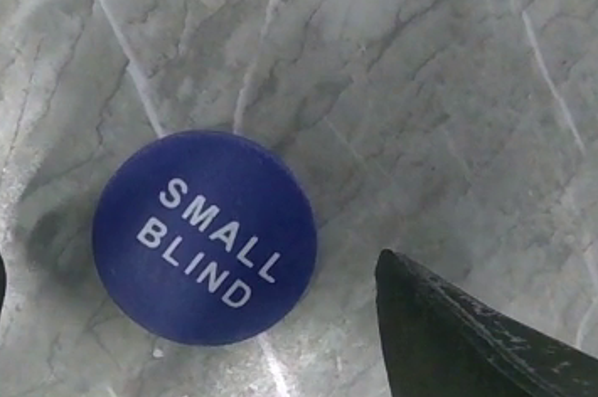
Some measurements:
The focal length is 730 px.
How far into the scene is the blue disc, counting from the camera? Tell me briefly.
155mm or so.

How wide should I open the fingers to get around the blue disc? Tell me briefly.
Around 48mm across.

